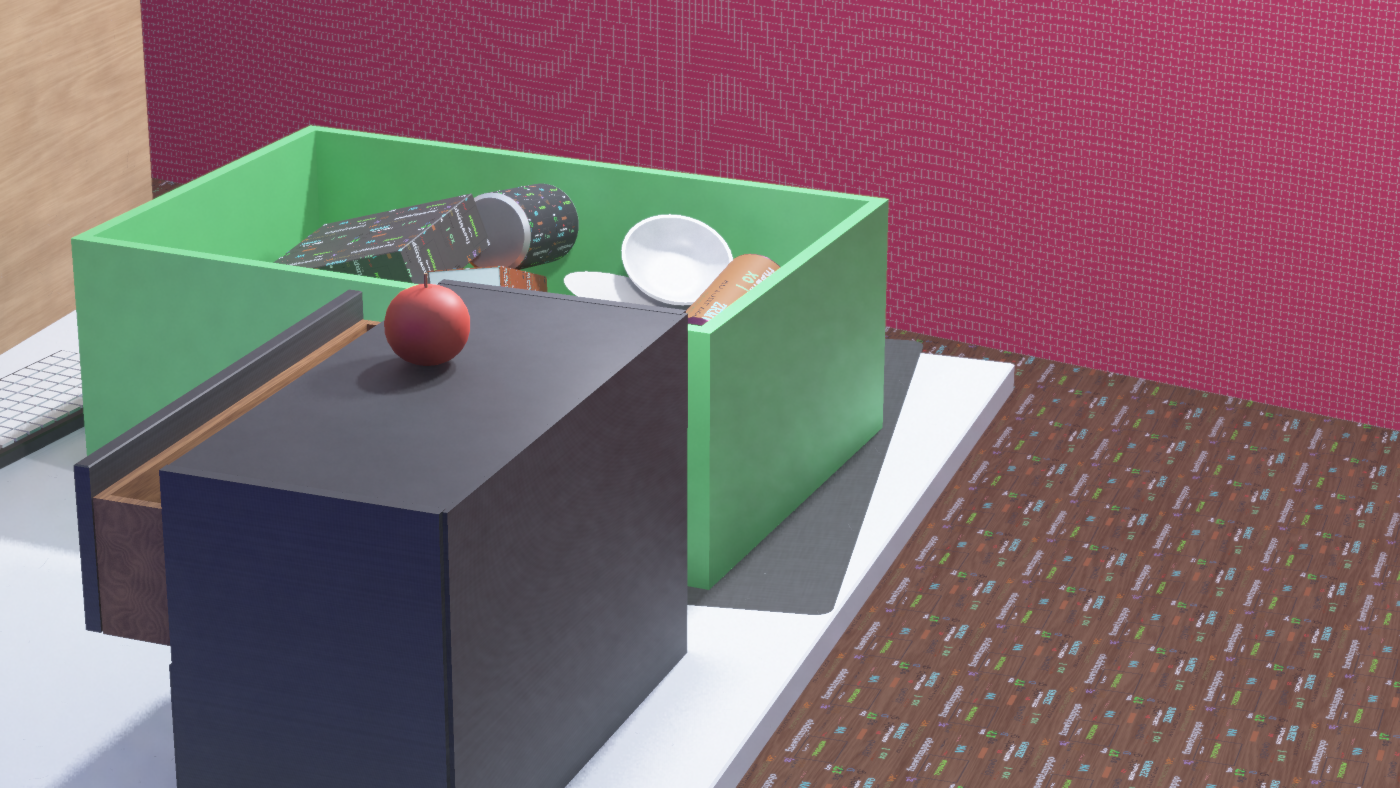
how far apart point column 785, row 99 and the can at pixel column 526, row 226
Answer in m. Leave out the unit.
2.88

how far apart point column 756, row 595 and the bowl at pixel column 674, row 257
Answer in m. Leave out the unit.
0.41

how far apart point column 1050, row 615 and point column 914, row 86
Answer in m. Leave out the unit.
1.34

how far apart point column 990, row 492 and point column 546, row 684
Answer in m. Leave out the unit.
2.79

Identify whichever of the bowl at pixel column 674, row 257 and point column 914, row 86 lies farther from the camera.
point column 914, row 86

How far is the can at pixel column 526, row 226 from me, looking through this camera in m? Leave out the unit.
2.68

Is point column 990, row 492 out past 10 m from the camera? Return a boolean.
false

